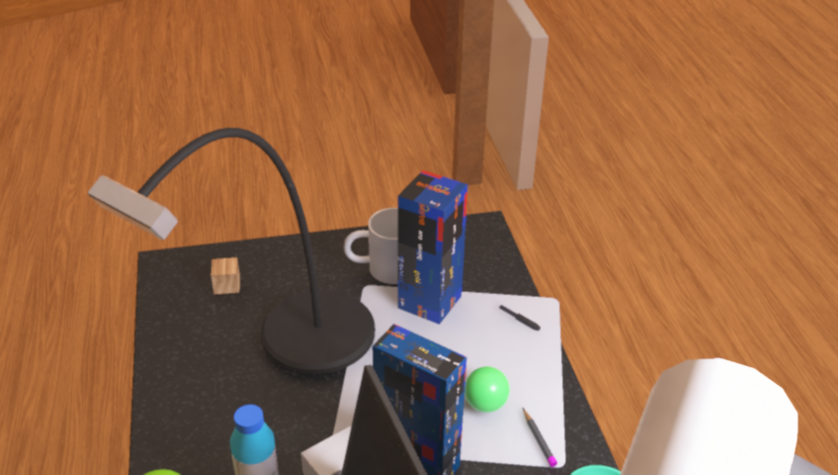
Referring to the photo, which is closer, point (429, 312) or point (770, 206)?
point (429, 312)

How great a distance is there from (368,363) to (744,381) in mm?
653

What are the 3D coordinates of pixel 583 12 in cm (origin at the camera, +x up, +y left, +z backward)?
(96.6, -70.7, -406.9)

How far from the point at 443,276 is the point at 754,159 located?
2244 mm

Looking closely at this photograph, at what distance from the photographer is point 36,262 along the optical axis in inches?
106.93

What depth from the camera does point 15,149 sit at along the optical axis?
317.2 cm

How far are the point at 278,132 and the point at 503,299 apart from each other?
6.820 ft

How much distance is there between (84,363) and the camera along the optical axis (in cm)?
240.8

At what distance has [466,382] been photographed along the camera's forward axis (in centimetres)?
116.5

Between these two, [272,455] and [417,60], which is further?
[417,60]

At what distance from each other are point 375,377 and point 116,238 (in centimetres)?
204.4

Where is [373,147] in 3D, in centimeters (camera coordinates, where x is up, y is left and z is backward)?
(30.3, 15.6, -321.2)

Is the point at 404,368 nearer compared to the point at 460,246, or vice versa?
the point at 404,368

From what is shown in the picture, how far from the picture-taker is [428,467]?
1078mm

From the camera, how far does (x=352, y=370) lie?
1.23 metres

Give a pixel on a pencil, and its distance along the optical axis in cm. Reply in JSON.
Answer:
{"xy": [540, 439], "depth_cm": 113.6}

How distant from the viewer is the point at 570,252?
2.79 meters

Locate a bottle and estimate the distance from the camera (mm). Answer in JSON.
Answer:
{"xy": [253, 443], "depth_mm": 1009}

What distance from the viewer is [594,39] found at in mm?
3872
